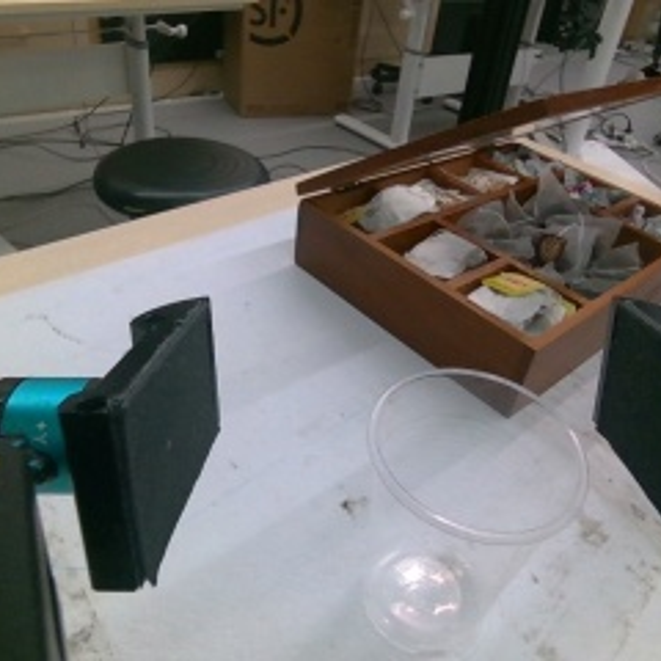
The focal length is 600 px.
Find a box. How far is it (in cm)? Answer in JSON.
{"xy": [287, 59], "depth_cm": 253.5}
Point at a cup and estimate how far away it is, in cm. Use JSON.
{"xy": [477, 461], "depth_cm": 22.7}
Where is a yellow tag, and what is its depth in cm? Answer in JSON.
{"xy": [516, 285], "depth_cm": 35.0}
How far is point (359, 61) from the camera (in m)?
2.995
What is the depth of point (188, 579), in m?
0.238
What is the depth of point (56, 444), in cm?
7.5
